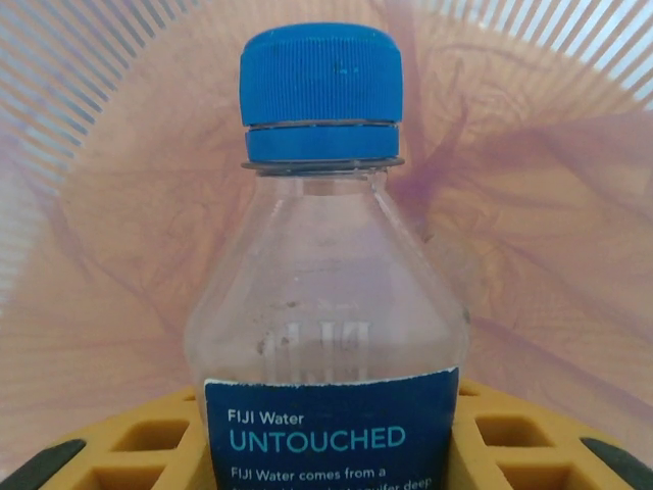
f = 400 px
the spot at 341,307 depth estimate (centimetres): 6
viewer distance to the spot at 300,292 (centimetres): 6
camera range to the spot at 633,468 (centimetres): 5
